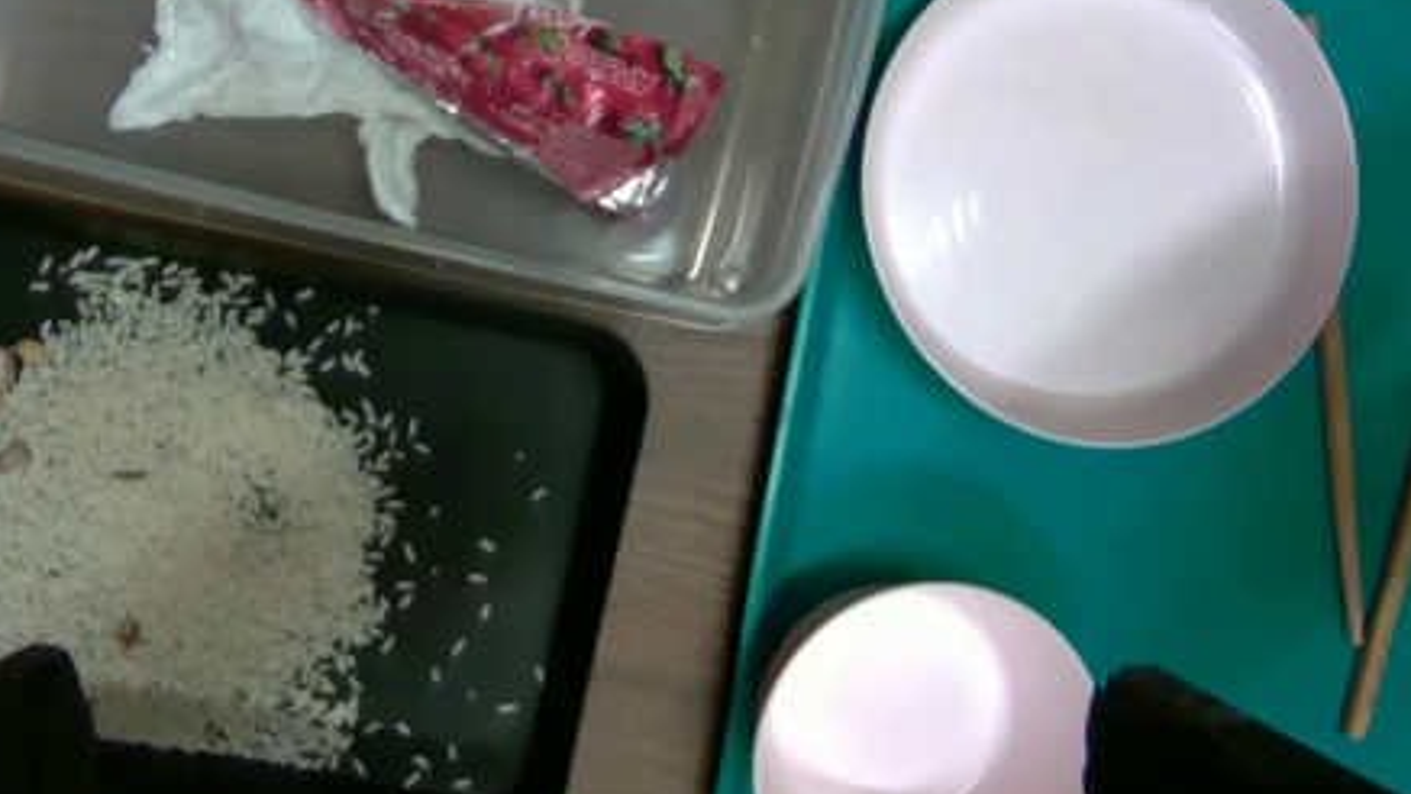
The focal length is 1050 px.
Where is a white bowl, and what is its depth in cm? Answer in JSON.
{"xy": [1112, 159], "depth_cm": 39.1}
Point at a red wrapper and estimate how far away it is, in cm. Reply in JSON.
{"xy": [586, 95], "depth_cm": 33.7}
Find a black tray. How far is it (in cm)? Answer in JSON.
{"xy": [521, 385], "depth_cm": 37.5}
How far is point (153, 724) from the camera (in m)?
0.363
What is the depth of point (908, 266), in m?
0.382
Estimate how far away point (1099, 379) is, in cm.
39.1
